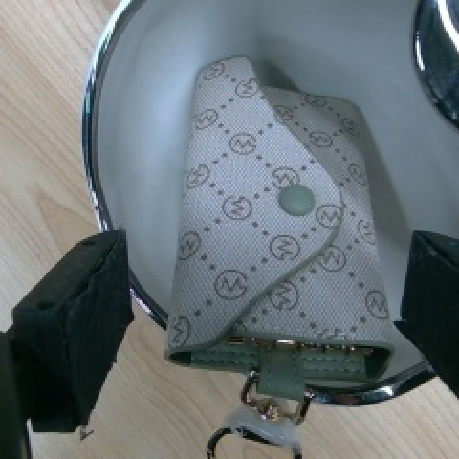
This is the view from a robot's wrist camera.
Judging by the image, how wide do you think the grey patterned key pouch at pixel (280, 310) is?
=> About 6.0 cm.
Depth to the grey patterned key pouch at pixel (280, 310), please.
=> The camera is 11.2 cm from the grey patterned key pouch at pixel (280, 310).
